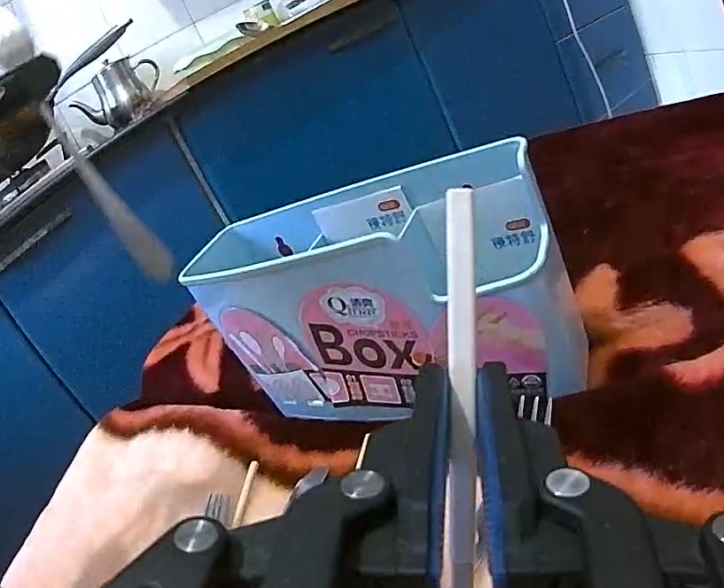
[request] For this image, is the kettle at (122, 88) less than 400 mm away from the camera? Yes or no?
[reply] No
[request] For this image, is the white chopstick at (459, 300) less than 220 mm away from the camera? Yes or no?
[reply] Yes
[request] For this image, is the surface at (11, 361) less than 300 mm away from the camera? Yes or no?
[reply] No
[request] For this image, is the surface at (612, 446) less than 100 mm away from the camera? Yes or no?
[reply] No
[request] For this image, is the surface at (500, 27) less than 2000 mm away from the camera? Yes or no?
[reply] Yes
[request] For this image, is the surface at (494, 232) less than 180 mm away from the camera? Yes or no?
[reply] No
